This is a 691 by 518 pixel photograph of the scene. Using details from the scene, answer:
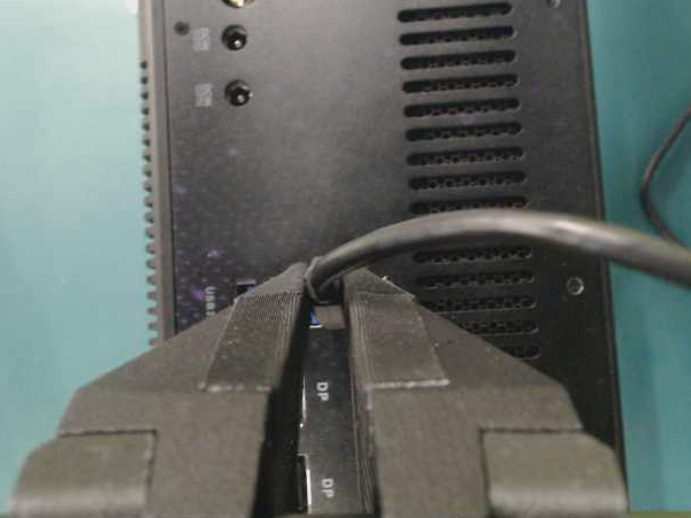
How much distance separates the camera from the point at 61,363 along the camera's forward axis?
0.352 m

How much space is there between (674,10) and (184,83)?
26.5 cm

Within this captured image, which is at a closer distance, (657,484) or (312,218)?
(312,218)

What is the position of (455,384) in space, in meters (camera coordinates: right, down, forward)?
(0.014, 0.015, 0.092)

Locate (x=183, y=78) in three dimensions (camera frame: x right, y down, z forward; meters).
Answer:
(-0.040, -0.045, 0.187)

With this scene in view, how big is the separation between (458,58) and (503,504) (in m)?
0.135

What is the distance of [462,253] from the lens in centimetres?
18.3

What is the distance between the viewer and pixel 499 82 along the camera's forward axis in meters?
0.187

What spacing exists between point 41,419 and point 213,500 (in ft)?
1.019

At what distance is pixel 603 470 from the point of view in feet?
0.253

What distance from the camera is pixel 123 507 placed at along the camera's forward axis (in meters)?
0.074

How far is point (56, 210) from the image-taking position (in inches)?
14.05

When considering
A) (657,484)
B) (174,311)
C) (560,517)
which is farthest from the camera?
(657,484)

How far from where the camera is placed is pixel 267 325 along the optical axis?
0.384 feet

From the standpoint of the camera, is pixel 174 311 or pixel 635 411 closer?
pixel 174 311

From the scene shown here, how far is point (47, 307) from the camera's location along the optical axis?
0.355 meters

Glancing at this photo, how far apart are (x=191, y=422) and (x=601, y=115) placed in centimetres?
31.1
